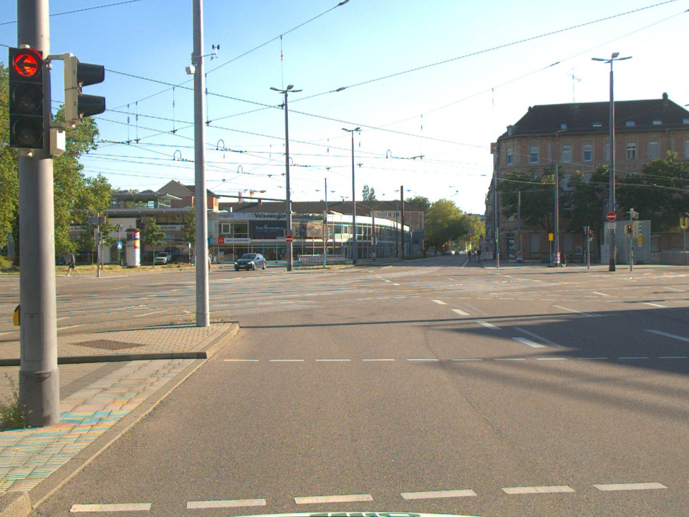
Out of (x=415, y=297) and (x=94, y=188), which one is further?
(x=94, y=188)

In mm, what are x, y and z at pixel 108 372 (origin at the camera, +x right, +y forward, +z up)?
(-3098, 9051, -1417)

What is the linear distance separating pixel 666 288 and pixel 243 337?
22.0m

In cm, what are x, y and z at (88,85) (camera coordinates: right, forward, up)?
(-235, 630, 151)

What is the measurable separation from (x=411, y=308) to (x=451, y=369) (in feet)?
31.8

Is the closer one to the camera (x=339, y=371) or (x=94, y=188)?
(x=339, y=371)

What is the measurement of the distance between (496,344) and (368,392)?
208 inches

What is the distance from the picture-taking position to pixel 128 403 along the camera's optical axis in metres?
7.02

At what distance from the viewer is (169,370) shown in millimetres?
9064

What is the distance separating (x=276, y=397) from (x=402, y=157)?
24.0 meters

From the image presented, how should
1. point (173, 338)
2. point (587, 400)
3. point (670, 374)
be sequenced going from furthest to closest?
point (173, 338), point (670, 374), point (587, 400)

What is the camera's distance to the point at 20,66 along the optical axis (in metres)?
5.80

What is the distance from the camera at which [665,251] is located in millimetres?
71305

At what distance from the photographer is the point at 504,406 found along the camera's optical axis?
734 cm

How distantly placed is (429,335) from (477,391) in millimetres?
5790

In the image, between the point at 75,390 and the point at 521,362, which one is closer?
the point at 75,390

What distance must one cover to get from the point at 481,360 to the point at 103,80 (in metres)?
6.80

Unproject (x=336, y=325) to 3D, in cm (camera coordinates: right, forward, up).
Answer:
(-17, 1525, -140)

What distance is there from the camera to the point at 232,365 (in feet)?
31.8

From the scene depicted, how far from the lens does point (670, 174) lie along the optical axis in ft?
261

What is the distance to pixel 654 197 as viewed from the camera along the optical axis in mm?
77924

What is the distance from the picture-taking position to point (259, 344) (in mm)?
11947

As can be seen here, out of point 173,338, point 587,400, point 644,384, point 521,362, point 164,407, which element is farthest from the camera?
point 173,338
